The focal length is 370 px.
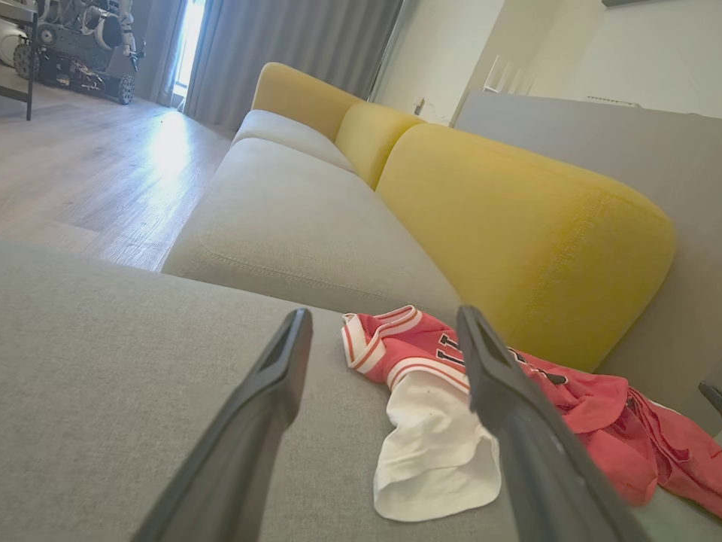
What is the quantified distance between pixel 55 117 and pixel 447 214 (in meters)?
2.090

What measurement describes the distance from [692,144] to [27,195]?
1.799m

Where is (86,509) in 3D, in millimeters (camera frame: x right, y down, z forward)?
(-136, 118, 178)

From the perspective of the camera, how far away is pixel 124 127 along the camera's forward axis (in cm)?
220.5

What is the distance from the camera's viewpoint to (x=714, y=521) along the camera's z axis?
13.21 inches

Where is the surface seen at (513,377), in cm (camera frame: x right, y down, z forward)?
(3.2, 2.2, 7.5)

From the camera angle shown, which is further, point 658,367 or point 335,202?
point 335,202

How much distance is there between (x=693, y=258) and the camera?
27.40 inches

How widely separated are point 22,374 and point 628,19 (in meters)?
1.919

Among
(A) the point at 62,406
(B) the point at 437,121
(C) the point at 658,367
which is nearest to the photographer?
(A) the point at 62,406

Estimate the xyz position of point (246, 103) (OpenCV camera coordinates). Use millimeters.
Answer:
(-1018, -1491, 3379)

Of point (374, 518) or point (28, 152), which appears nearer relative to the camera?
point (374, 518)

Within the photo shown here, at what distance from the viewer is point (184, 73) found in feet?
10.593

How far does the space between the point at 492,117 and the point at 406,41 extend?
1758 mm

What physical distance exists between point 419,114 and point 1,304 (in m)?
2.294

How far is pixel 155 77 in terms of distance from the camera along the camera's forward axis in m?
3.152

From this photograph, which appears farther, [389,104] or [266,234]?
[389,104]

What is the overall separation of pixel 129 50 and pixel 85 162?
5.534 ft

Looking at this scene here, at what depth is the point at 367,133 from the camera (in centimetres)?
197.1

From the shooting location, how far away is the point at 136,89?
3.152m

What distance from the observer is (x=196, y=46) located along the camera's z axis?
3119 mm

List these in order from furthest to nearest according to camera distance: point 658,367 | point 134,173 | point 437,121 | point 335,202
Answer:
1. point 437,121
2. point 134,173
3. point 335,202
4. point 658,367

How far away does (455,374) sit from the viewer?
0.310 m
